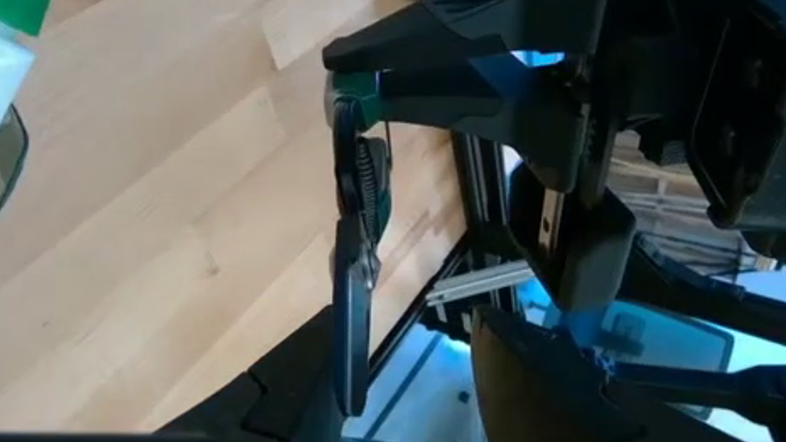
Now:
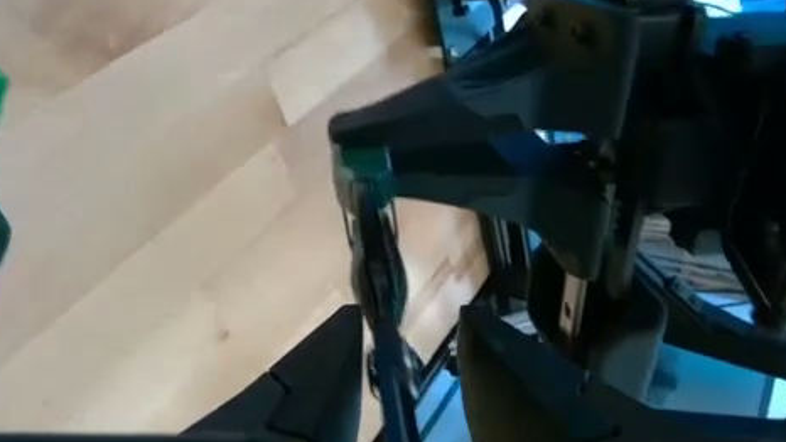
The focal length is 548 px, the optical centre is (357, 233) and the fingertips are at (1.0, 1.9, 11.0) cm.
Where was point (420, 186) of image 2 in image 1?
[408, 110]
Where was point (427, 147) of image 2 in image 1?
[414, 72]
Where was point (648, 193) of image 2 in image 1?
[621, 109]
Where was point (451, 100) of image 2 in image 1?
[437, 23]
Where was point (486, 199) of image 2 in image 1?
[471, 120]
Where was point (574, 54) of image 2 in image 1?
out of view
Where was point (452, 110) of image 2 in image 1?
[439, 33]
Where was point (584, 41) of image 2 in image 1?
out of view
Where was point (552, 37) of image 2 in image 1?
out of view
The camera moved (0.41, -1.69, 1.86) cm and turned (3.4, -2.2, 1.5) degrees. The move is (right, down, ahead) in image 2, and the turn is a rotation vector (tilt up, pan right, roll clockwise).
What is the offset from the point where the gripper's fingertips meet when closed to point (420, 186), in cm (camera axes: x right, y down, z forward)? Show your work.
Match in image 1: (408, 110)
Lens distortion: small
With the camera's turn undone = (408, 110) rotated by (-3.4, 2.2, -1.5) degrees = (426, 142)
Shift in y = 142 - 186 = -44 px
Pixels from centre = 142 - 233 = -91 px
Depth = (focal length × move down - pixels from centre × move ahead) / shift = (548 × (-1.69) - (-91) × 1.86) / (-44) = (-926.12 - (-169.26)) / (-44) = -756.86 / (-44) = 17.2 cm
Right of the camera = (x - centre x) × depth / focal length = (420 - 357) × 17.2 / 548 = 2.0 cm
Down from the camera = (y - centre y) × depth / focal length = (186 - 233) × 17.2 / 548 = -1.5 cm
Offset = (right, down, depth) - fingertips = (2.0, -1.5, 17.2) - (1.0, 1.9, 11.0) = (1.0, -3.4, 6.2) cm
Between the fingers? no
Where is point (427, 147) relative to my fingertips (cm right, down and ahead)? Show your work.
Match in image 1: (414, 72)
Lens distortion: small
With the camera's turn undone = (414, 72) rotated by (-3.4, 2.2, -1.5) degrees = (431, 104)
Shift in y = 104 - 147 = -43 px
Pixels from centre = 104 - 233 = -129 px
Depth = (focal length × move down - pixels from centre × move ahead) / shift = (548 × (-1.69) - (-129) × 1.86) / (-43) = (-926.12 - (-239.94)) / (-43) = -686.18 / (-43) = 16.0 cm
Right of the camera = (x - centre x) × depth / focal length = (427 - 357) × 16.0 / 548 = 2.0 cm
Down from the camera = (y - centre y) × depth / focal length = (147 - 233) × 16.0 / 548 = -2.5 cm
Offset = (right, down, depth) - fingertips = (2.0, -2.5, 16.0) - (1.0, 1.9, 11.0) = (1.0, -4.4, 5.0) cm
Between the fingers? no
